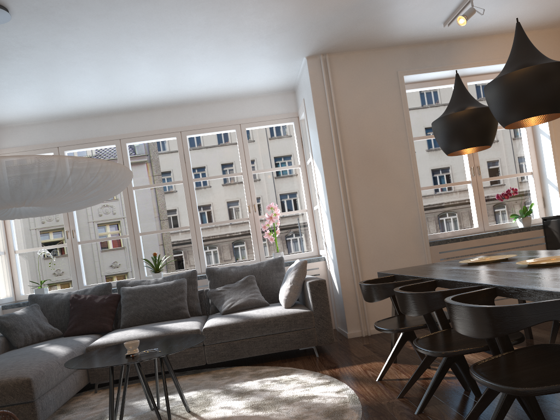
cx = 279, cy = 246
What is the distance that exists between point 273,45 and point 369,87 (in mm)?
1074

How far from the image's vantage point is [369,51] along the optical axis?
4.80m

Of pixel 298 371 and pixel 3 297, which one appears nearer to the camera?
pixel 298 371

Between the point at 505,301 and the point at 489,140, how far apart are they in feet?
7.83

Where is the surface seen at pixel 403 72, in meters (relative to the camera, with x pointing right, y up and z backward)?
(1.23, 1.73, -4.82)

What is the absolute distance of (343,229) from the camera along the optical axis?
4745mm

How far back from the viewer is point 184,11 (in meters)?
3.55

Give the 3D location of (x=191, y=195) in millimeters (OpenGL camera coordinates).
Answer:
(-1023, 585, -5565)

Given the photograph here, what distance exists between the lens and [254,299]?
459 cm

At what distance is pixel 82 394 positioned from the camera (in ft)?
13.1

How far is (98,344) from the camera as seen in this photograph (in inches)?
157

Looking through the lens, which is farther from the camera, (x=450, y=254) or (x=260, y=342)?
(x=450, y=254)

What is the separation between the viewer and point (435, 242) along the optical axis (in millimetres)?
4817

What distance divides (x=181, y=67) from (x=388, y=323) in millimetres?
3086

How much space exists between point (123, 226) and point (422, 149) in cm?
3646

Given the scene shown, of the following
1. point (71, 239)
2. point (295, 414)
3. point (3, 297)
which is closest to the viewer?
point (295, 414)

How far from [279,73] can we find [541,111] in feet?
10.6

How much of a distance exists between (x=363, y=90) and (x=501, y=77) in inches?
99.5

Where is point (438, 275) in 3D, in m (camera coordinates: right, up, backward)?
(0.89, -0.16, -2.72)

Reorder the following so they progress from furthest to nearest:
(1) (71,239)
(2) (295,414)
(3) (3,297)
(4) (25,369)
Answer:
(3) (3,297), (1) (71,239), (4) (25,369), (2) (295,414)

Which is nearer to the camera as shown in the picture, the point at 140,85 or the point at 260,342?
the point at 260,342

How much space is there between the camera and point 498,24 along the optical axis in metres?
4.65

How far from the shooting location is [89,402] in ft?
12.2
